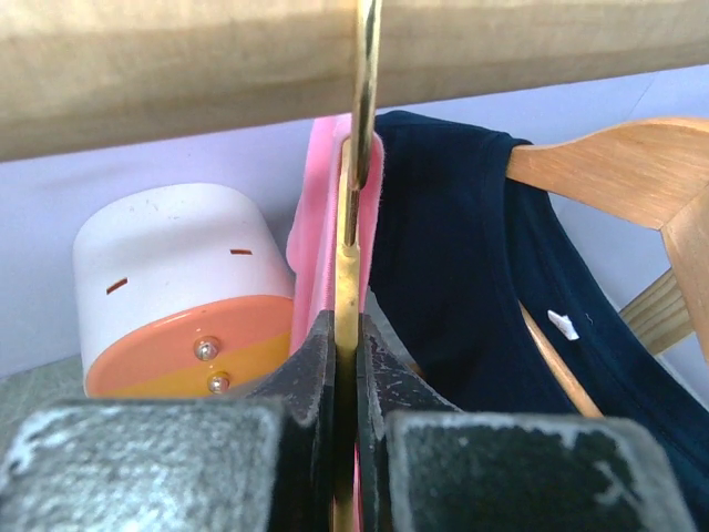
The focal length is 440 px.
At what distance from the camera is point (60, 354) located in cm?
58.4

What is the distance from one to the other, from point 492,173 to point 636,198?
0.267 feet

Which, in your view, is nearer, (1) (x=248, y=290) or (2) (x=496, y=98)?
(1) (x=248, y=290)

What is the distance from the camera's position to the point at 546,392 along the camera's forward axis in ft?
0.845

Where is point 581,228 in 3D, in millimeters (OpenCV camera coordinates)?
(436, -77, 825)

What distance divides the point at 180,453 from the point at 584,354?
0.810 feet

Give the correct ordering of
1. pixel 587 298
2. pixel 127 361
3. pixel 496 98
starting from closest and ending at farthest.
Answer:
pixel 587 298
pixel 127 361
pixel 496 98

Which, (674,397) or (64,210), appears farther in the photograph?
(64,210)

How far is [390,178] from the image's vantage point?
345 mm

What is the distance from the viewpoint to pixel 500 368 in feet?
0.960

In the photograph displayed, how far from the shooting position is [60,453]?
31 mm

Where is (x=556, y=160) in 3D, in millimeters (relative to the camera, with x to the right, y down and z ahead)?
(97, -52, 206)

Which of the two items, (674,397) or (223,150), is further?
(223,150)

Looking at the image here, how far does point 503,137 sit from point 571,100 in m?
0.459

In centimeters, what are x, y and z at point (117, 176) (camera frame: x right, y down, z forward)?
(-23.4, -9.2, 42.8)

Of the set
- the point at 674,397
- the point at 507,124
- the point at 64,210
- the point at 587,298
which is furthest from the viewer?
the point at 507,124

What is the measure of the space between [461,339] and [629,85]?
0.542 meters

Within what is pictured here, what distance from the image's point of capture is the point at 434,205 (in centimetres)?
29.9

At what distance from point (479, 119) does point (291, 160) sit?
0.255m

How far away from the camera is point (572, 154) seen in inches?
7.76

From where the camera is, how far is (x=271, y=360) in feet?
1.589

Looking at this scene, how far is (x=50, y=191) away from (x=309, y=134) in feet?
0.866

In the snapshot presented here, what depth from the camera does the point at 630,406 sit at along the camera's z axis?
21.8 cm
